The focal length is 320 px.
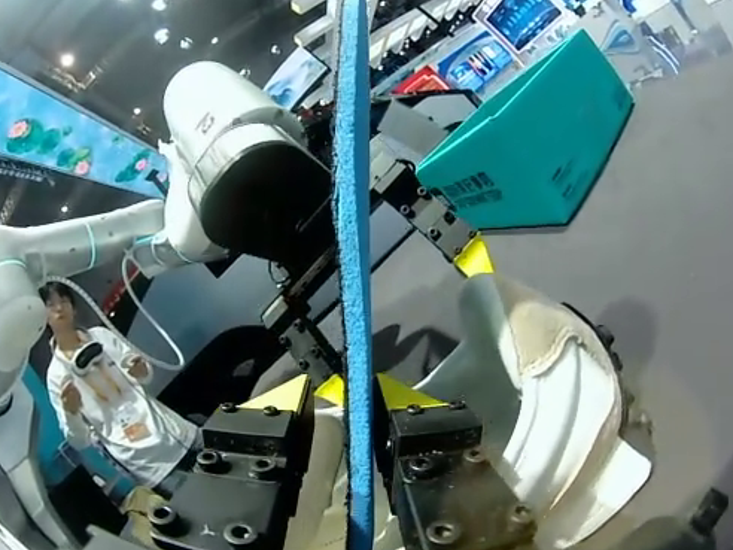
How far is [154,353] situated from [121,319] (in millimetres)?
642

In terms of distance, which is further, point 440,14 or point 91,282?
point 440,14

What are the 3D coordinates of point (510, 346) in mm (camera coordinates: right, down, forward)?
(47, 23, 94)

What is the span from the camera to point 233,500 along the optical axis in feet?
0.175

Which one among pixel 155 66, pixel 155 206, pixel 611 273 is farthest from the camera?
pixel 155 66

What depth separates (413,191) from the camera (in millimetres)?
171

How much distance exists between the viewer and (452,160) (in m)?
0.391

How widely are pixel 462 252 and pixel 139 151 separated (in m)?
7.141

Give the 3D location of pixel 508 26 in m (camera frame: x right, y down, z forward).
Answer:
(3.157, -5.170, 4.632)

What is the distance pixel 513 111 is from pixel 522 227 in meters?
0.164

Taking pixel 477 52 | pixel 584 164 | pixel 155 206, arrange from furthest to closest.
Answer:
pixel 477 52 > pixel 155 206 > pixel 584 164

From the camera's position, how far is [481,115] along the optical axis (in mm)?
625

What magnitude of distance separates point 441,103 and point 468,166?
105.27 inches

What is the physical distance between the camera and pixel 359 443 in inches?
3.24

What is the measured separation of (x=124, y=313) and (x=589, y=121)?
355.3cm

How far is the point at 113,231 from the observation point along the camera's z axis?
46.0 centimetres

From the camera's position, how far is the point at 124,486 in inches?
45.66

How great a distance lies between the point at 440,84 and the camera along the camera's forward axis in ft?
21.162

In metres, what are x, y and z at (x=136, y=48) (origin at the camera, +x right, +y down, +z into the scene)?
(-3.917, -3.937, 3.298)

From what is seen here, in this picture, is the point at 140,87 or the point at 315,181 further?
the point at 140,87

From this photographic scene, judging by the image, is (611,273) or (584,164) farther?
(584,164)

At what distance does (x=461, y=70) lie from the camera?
6246 millimetres

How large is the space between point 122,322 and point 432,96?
12.320 feet
